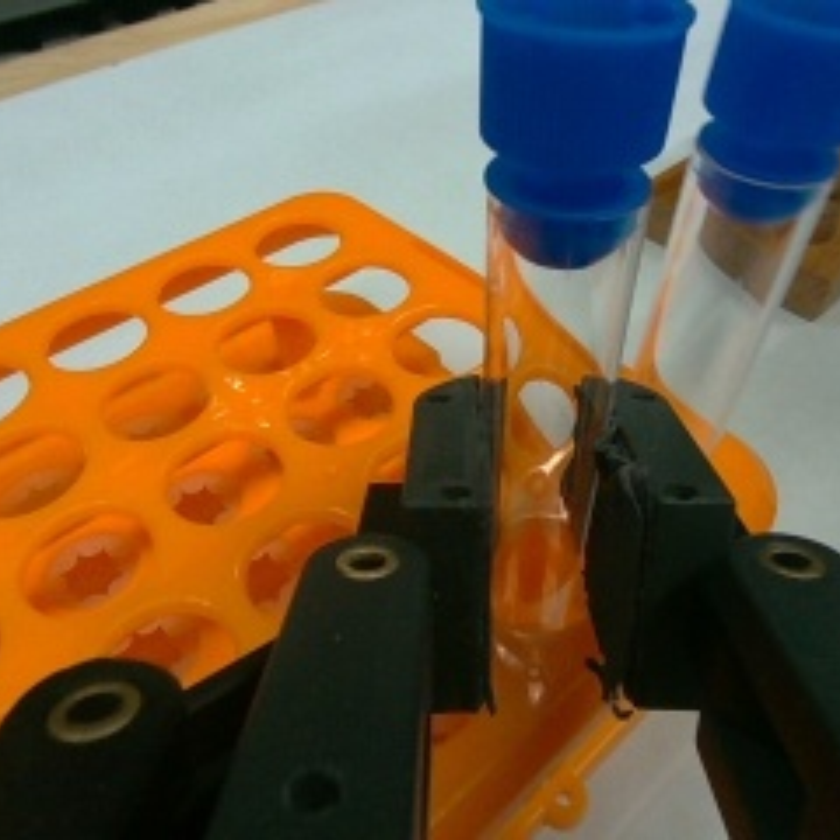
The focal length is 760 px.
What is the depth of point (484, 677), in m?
0.082
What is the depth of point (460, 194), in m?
0.264
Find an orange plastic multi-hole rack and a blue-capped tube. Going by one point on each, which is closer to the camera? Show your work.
Orange plastic multi-hole rack: pixel (61, 498), depth ≈ 11.5 cm
Blue-capped tube: pixel (803, 57), depth ≈ 5.6 cm
Comparison: 5.6 < 11.5
Closer to the camera: blue-capped tube
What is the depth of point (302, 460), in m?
0.120
